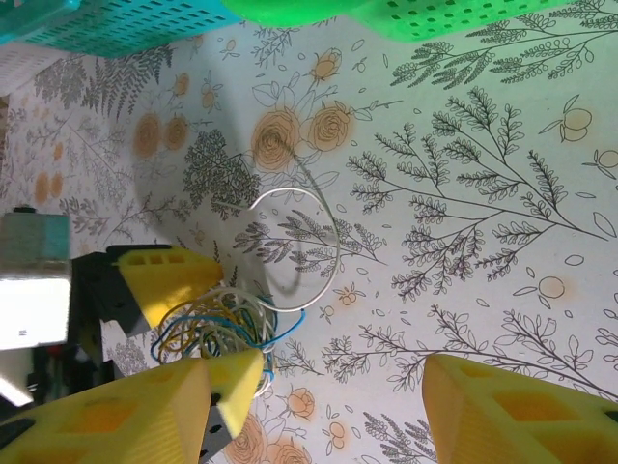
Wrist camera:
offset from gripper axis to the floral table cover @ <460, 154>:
right 7 centimetres; up 3 centimetres
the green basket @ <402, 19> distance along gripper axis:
11 centimetres
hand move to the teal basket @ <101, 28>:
left 15 centimetres; up 9 centimetres; forward 23 centimetres
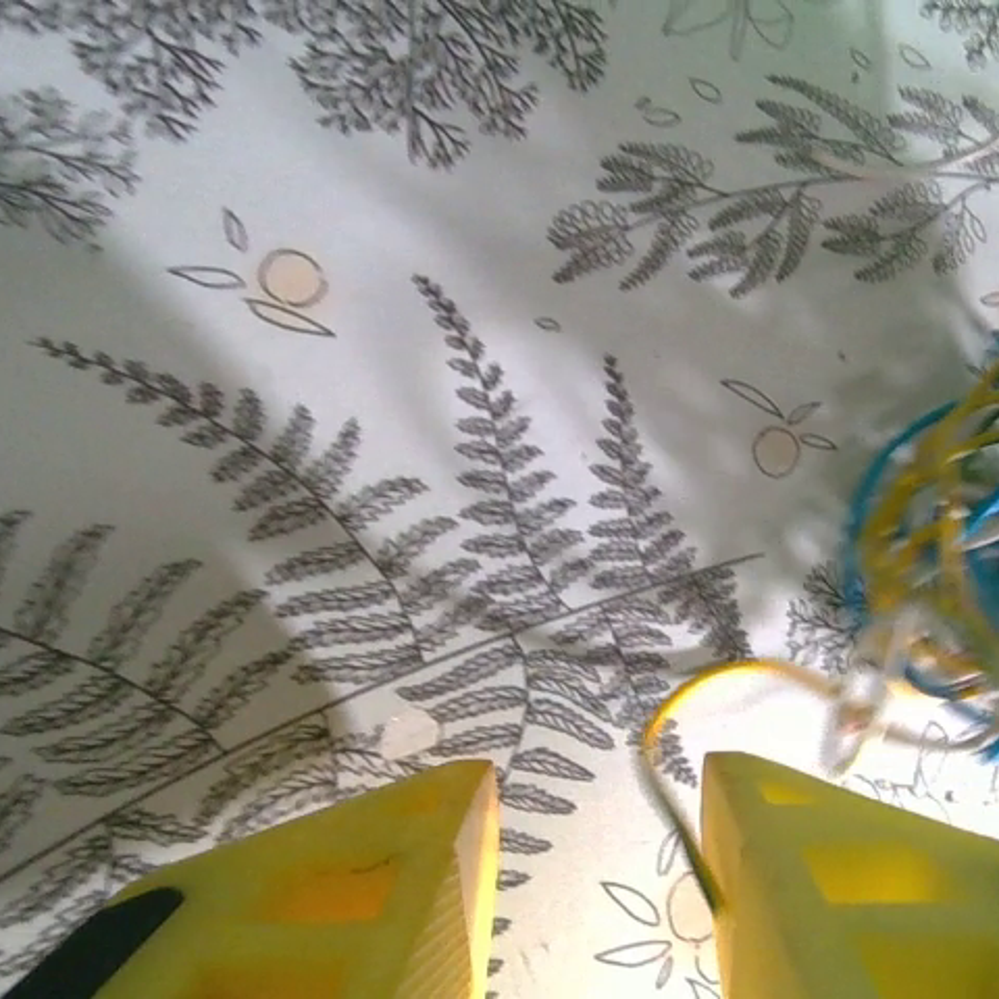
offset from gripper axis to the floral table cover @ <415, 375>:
left 2 centimetres; up 4 centimetres
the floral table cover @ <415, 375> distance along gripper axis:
3 centimetres
